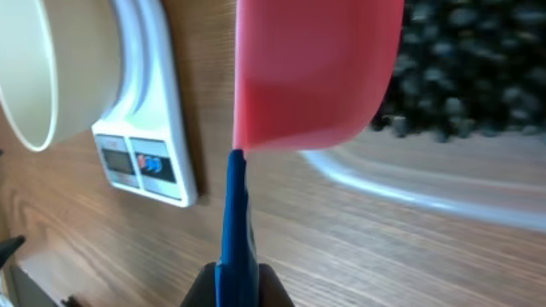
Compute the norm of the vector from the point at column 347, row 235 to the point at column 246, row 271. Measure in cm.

20.6 cm

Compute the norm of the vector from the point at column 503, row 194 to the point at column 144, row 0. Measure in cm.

27.3 cm

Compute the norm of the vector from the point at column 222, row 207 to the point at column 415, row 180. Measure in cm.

17.6 cm

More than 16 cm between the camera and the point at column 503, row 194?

yes

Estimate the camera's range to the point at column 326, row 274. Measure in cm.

29.5 cm

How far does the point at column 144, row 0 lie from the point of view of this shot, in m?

0.323 m

